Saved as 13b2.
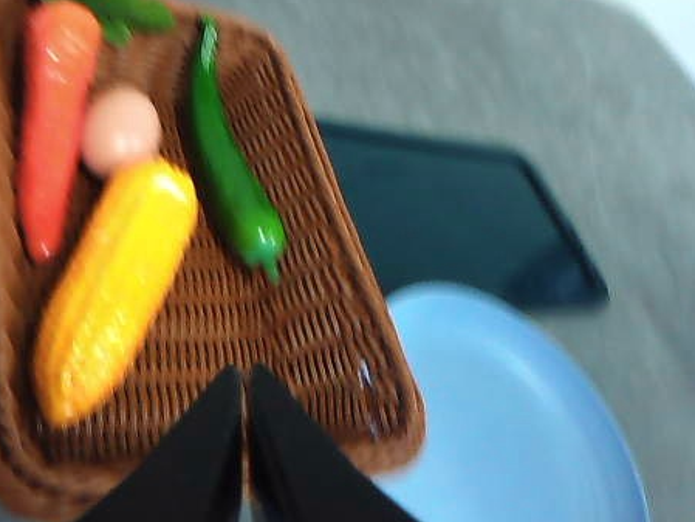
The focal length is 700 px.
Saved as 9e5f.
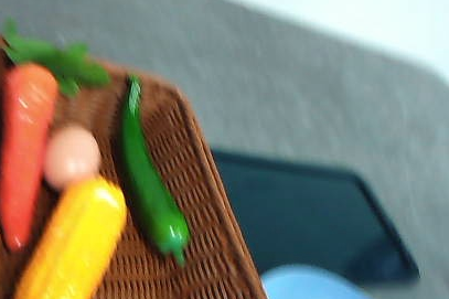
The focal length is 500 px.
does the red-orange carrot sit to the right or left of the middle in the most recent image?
left

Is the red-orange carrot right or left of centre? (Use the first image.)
left

